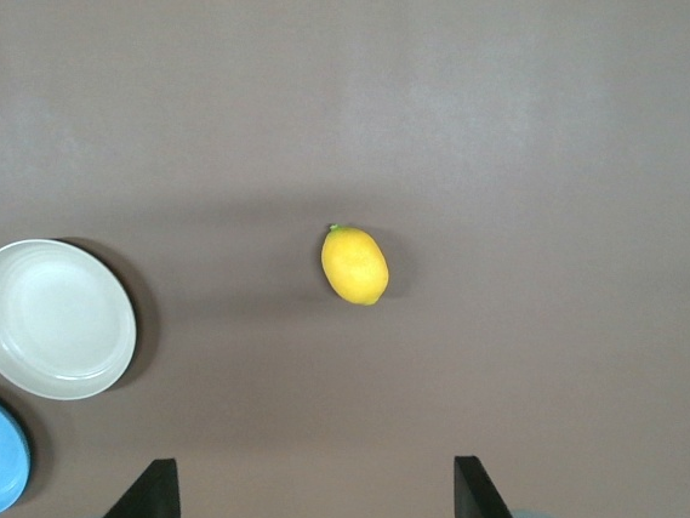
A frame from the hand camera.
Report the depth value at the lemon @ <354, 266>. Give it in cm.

46.8 cm

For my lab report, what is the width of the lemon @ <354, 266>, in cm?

6.9 cm

